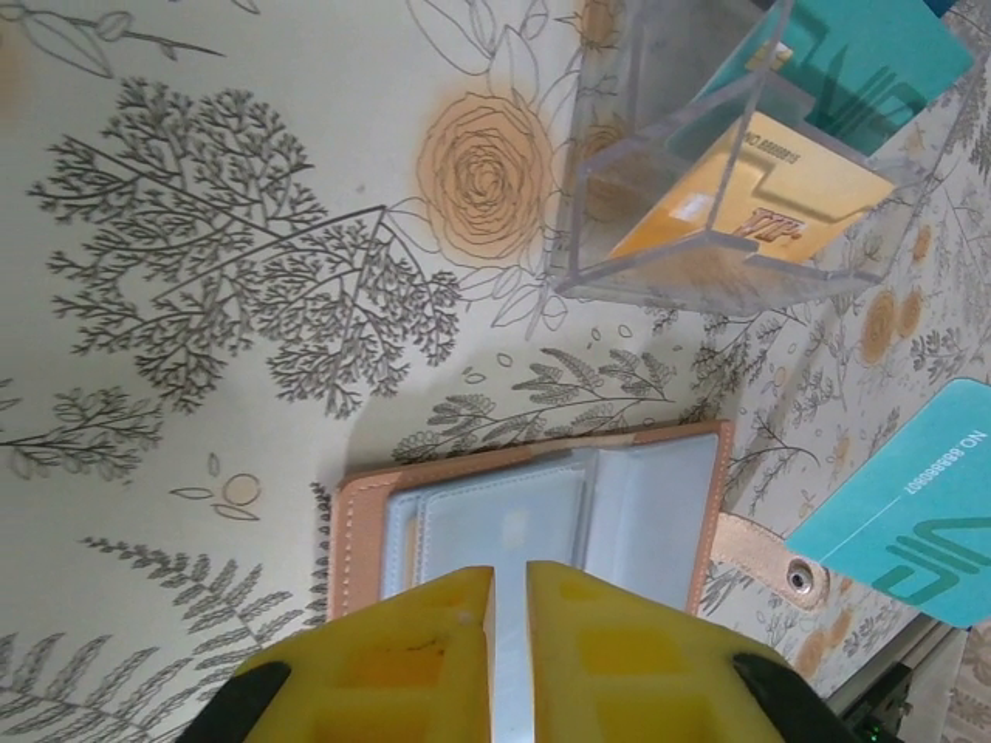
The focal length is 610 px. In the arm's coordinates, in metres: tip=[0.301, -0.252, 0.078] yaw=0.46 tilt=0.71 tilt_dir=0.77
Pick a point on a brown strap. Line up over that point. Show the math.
Brown strap: at (745, 545)
Where the gripper would land: (354, 479)
Offset right in the image ≈ 0.158 m
Offset up in the image ≈ -0.073 m
Image right, in the arm's axes = (cos(yaw), sin(yaw)) = (cos(0.46), sin(0.46)) = (0.896, 0.444)
Image up, in the arm's axes = (-sin(yaw), cos(yaw)) = (-0.444, 0.896)
Move = offset right × image right + offset up × image up = 0.158 × (0.896, 0.444) + (-0.073) × (-0.444, 0.896) = (0.174, 0.005) m
Goal = tip + move = (0.301, -0.252) + (0.174, 0.005) = (0.475, -0.247) m
Length of the move = √(0.174² + 0.005²) = 0.174 m
Already lined up (within 0.02 m)? 0.174 ≥ 0.02, so no
